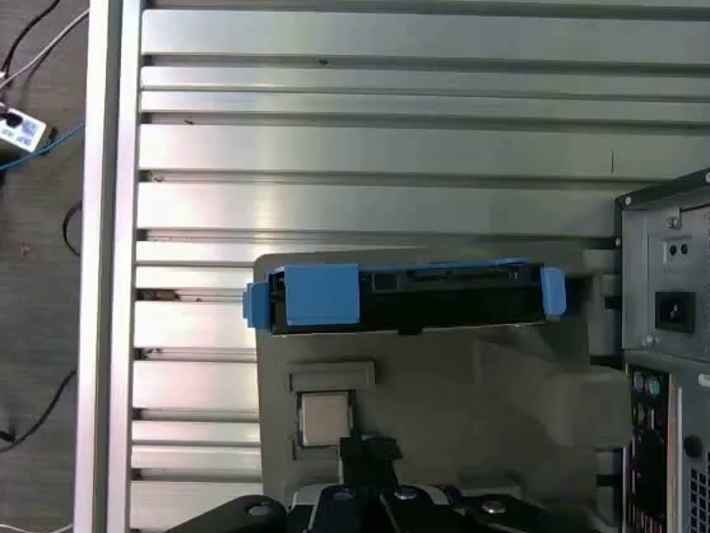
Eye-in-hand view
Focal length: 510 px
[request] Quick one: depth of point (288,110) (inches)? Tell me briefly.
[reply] In this image, the depth of point (288,110) is roughly 13.5 inches.
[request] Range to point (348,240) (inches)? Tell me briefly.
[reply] In this image, the depth of point (348,240) is roughly 13.5 inches.
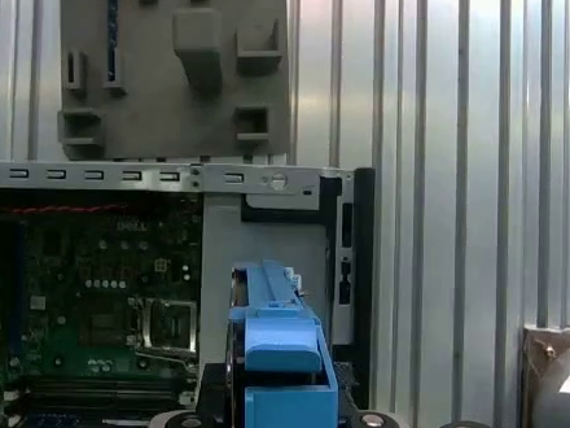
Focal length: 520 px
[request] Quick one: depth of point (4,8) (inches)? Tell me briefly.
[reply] In this image, the depth of point (4,8) is roughly 17.6 inches.
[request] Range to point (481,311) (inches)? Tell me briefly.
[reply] In this image, the depth of point (481,311) is roughly 19.7 inches.
